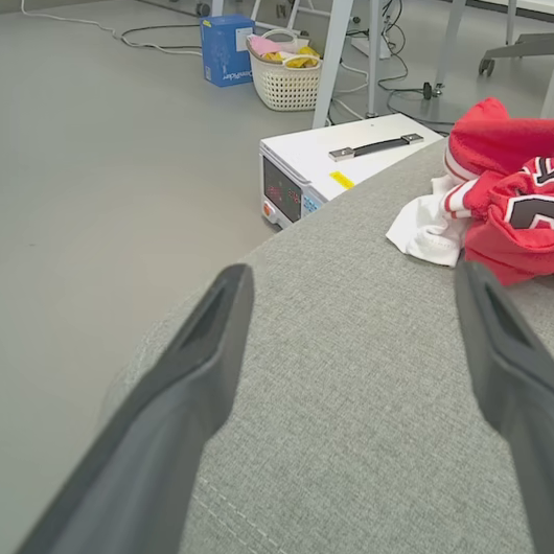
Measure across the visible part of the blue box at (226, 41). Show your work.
Actual size ~ 20.7 cm
Edges: (226, 15), (226, 86)
Size in pixels = 86 - 15 = 71 px
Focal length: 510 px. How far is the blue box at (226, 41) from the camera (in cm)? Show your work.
Distance from the camera = focal length * actual size / size in pixels = 510 * 20.7 / 71 = 148.7 cm
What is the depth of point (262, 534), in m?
0.212
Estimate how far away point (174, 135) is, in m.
1.324
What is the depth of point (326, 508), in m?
0.215
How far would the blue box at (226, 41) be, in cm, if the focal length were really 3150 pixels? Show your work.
Distance from the camera = focal length * actual size / size in pixels = 3150 * 20.7 / 71 = 918.4 cm
